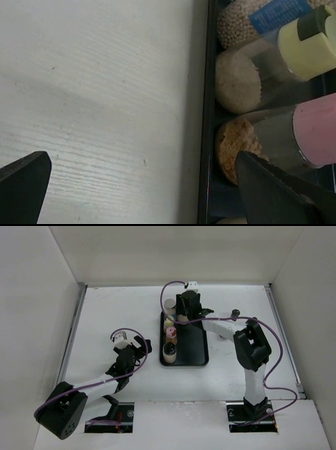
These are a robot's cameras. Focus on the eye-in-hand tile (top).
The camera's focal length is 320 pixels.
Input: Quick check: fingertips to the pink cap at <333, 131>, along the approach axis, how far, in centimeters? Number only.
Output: 4.3
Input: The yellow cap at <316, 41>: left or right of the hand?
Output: right
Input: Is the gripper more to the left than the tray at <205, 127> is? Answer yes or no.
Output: yes
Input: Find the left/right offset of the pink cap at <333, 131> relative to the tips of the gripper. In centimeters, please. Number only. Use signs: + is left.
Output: -12.2
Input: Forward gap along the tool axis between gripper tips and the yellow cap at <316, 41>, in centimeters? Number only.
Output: 10.2
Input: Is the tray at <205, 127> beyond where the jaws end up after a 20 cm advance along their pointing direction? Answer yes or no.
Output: no
